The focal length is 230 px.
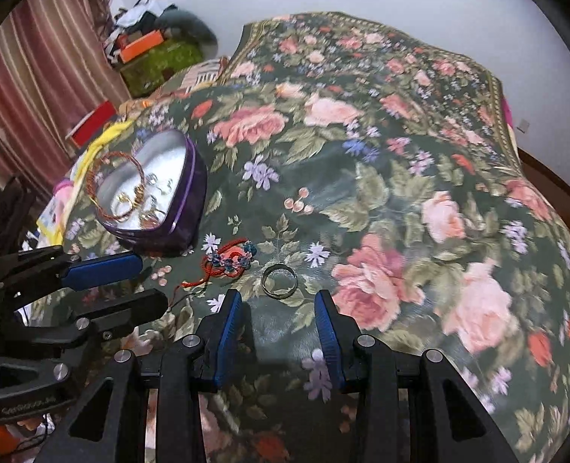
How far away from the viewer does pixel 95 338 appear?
0.067m

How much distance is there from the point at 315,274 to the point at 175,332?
9.5 cm

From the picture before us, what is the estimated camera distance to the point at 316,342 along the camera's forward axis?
11.7cm

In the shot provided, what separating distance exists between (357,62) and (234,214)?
1.526ft

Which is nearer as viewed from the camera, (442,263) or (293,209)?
(442,263)

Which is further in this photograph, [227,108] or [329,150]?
[227,108]

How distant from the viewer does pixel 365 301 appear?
124mm

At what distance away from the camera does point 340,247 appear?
0.463ft

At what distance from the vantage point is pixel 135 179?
168 mm

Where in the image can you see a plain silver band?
(278, 280)

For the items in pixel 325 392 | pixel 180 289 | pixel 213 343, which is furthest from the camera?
pixel 180 289

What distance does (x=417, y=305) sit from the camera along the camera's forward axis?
0.107 meters

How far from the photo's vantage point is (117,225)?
0.148 meters

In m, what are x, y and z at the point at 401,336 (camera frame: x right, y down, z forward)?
(0.061, 0.054, 0.101)

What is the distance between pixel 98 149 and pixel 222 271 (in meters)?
0.460

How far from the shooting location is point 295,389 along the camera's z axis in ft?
0.337

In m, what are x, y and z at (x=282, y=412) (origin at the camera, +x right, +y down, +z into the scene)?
(0.000, 0.095, 0.096)

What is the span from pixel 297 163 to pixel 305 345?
0.377ft
